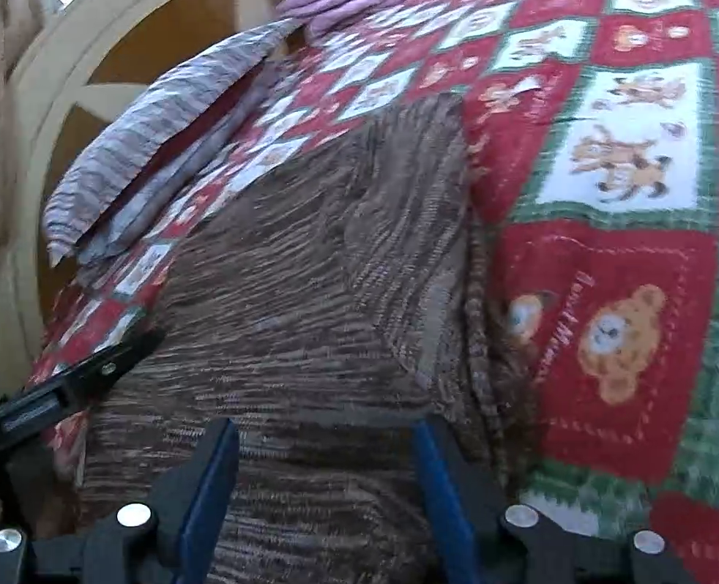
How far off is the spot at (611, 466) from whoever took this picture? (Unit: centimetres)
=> 9.5 centimeters.
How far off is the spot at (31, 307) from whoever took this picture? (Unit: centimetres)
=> 83.4 centimeters.
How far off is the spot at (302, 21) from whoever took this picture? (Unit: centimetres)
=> 106.2 centimeters.
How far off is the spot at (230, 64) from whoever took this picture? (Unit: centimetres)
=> 71.2 centimeters.
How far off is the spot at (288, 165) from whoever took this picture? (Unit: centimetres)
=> 26.5 centimeters.
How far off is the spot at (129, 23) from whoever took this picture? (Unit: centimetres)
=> 88.1 centimeters.
